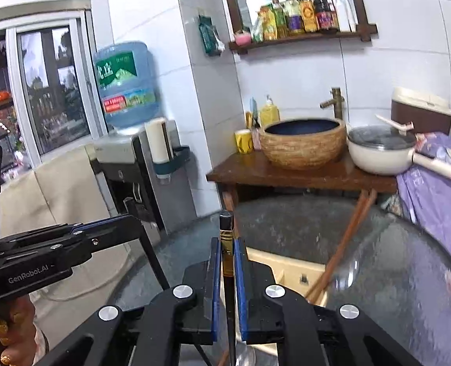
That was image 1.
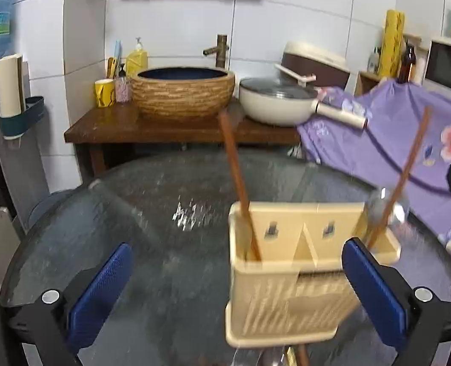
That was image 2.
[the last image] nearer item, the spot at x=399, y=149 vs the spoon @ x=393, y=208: the spoon @ x=393, y=208
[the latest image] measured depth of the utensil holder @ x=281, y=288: 7.3 inches
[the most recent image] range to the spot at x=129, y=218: 17.0 inches
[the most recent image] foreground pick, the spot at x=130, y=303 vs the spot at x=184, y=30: the spot at x=130, y=303
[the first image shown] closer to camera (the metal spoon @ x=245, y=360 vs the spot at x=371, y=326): the spot at x=371, y=326
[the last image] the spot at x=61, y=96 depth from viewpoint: 28.5 inches
